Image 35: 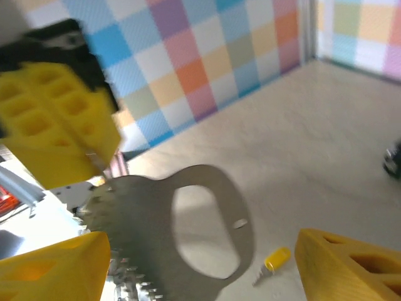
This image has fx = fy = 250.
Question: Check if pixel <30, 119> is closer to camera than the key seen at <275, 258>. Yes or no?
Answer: yes

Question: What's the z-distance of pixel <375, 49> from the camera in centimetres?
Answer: Maybe 64.7 cm.

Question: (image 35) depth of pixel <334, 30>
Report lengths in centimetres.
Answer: Maybe 73.4 cm.

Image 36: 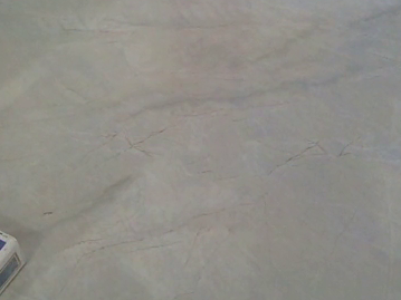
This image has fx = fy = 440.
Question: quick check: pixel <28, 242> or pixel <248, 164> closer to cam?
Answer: Pixel <28, 242>, by the look of it.

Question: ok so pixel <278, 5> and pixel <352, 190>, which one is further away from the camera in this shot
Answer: My answer is pixel <278, 5>.

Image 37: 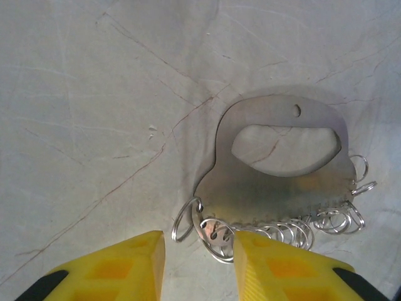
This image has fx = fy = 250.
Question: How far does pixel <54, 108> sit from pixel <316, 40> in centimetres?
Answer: Estimated: 16.3 cm.

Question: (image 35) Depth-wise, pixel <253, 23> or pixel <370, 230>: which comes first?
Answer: It looks like pixel <370, 230> is nearer.

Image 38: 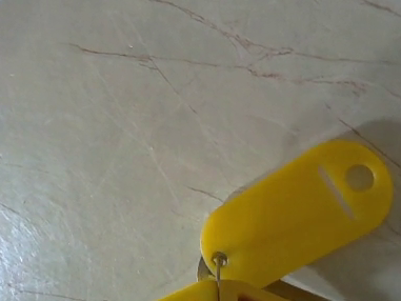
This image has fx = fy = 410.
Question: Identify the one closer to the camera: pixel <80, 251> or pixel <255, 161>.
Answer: Pixel <255, 161> is closer to the camera.

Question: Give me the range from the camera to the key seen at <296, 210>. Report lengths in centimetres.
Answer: Its depth is about 9.3 cm.

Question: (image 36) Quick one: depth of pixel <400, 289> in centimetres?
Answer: Estimated at 18.8 cm.

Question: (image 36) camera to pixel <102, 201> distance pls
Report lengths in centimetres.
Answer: About 21.2 cm from the camera.

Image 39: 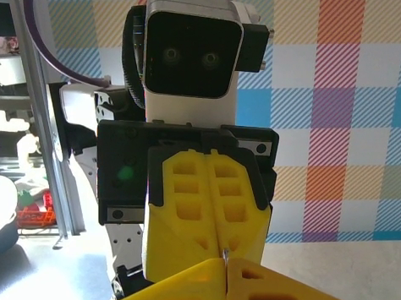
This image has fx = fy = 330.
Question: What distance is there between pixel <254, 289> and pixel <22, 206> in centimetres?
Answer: 98.2 cm

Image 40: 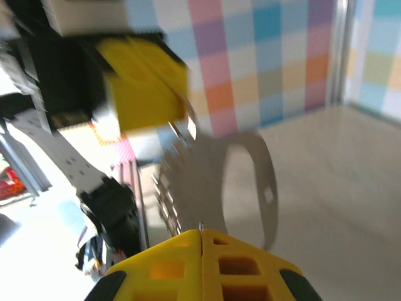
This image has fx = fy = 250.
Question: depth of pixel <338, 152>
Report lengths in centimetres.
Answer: I'd say 62.3 cm.

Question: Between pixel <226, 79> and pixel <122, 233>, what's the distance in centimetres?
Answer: Close to 51.8 cm.

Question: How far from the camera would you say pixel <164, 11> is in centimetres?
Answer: 60.9 cm or so.

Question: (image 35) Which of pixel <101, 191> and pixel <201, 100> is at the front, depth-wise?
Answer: Pixel <101, 191> is closer.

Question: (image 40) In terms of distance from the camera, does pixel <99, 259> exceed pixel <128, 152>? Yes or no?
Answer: no

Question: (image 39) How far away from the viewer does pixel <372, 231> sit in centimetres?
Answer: Its depth is about 78.2 cm.

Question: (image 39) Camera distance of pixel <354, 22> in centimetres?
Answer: 62.6 cm.

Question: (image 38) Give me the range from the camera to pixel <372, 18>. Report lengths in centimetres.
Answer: Approximately 8.4 cm.

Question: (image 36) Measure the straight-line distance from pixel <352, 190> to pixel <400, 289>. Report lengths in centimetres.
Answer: approx 5.3 cm

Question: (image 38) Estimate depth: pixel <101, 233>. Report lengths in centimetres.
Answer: It's roughly 12.9 cm from the lens.

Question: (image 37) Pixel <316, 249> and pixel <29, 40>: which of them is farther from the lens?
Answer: The farther one is pixel <316, 249>.

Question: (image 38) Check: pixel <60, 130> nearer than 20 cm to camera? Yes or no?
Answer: yes

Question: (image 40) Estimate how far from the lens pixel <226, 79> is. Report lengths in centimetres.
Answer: I'd estimate 74.1 cm.

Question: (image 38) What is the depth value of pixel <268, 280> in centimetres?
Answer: That's 9.8 cm.

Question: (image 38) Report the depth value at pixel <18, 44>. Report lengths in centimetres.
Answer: Maybe 12.6 cm.

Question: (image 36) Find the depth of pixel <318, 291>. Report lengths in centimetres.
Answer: Close to 18.5 cm.

